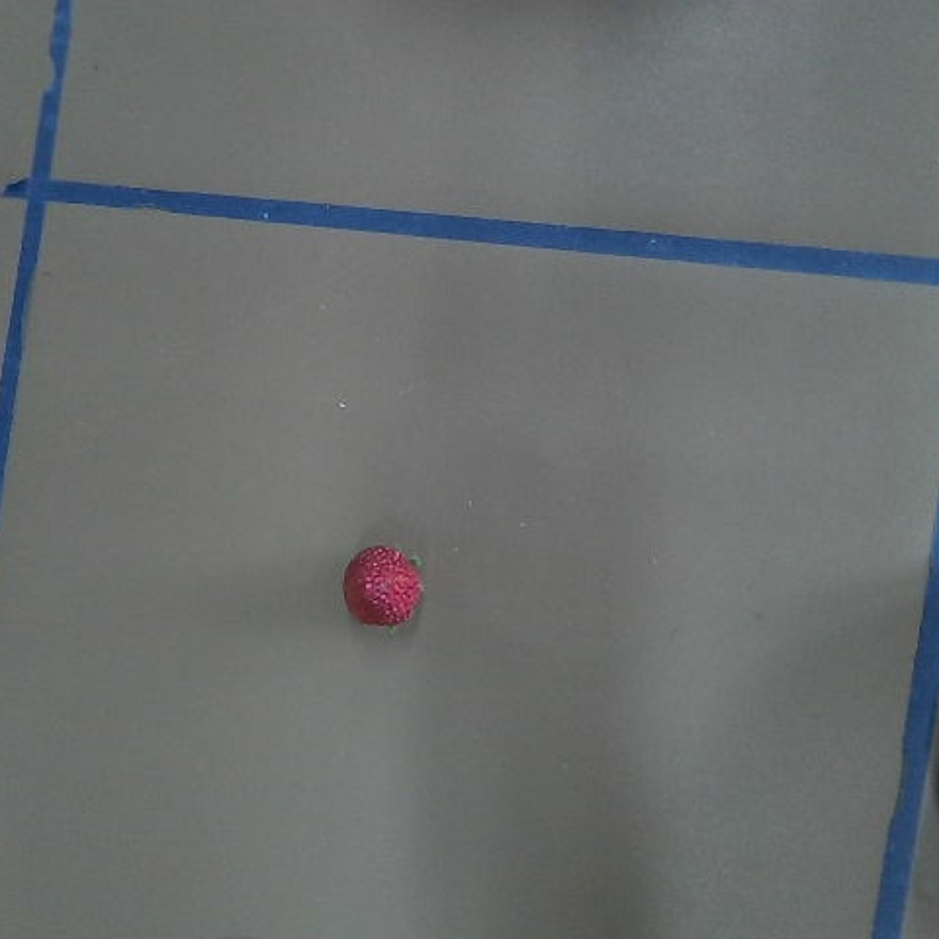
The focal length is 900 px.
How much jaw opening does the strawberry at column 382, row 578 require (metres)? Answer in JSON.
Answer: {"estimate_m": 0.030}
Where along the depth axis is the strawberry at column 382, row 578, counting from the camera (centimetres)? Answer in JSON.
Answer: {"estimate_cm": 35.3}
